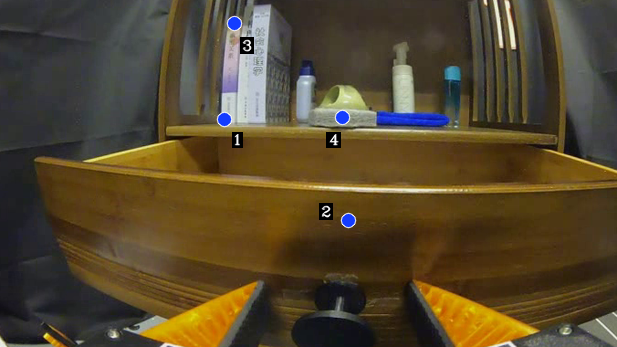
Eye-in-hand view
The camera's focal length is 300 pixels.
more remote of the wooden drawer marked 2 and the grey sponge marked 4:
the grey sponge
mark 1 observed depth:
21.0 inches
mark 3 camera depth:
19.2 inches
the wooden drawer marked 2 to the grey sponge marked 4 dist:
8.7 inches
